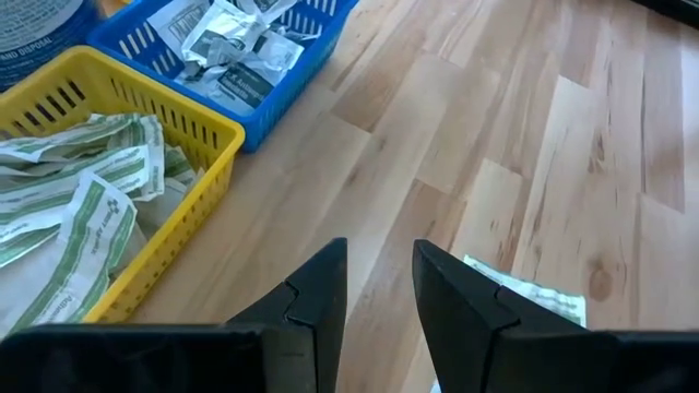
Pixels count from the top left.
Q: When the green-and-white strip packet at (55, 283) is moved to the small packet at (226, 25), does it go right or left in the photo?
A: Right
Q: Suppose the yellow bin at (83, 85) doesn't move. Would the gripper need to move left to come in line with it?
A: Yes
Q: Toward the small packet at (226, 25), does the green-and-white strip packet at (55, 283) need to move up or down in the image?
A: Up
